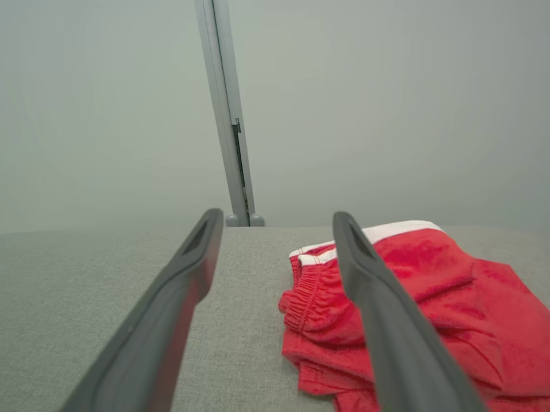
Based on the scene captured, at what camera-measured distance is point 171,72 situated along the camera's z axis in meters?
0.651

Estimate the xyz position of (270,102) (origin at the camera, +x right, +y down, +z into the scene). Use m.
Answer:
(-0.011, -0.239, 0.649)

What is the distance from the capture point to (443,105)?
59.2 cm

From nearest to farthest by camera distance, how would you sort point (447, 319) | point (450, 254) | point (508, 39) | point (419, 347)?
point (419, 347), point (447, 319), point (450, 254), point (508, 39)

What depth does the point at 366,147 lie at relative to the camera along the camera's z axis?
2.158ft

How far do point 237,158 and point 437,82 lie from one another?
0.485 m

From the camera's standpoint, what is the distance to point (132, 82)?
0.673 meters

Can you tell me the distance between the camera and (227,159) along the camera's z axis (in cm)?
72.9

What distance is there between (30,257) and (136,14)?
0.533 metres

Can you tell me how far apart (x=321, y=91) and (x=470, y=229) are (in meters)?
0.400

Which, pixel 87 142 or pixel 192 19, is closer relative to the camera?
pixel 192 19

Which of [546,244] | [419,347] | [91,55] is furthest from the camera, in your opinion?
[91,55]

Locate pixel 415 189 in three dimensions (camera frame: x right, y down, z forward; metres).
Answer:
(0.344, -0.040, 0.683)

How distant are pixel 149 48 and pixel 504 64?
0.753 metres

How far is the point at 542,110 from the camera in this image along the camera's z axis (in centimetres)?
56.3

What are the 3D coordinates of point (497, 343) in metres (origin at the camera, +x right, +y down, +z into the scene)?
(0.135, 0.083, 0.164)

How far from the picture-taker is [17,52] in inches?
26.79

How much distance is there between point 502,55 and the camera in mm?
535

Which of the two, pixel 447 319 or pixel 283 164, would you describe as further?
pixel 283 164

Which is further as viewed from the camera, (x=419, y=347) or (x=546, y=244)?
(x=546, y=244)

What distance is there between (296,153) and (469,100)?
1.271ft

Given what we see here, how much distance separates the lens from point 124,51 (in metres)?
0.644

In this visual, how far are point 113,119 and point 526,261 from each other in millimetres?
876
